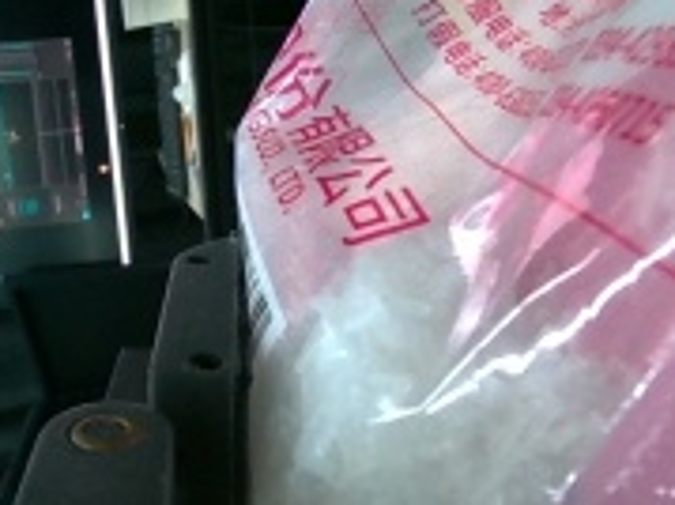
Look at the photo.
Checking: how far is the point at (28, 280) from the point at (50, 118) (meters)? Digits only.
0.36
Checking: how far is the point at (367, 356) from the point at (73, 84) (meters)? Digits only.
1.75
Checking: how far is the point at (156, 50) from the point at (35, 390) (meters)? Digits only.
1.01
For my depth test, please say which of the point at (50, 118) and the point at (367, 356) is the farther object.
point at (50, 118)
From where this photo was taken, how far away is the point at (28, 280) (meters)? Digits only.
1.77
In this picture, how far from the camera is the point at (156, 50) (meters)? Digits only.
1.62
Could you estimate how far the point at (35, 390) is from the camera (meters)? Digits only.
2.11
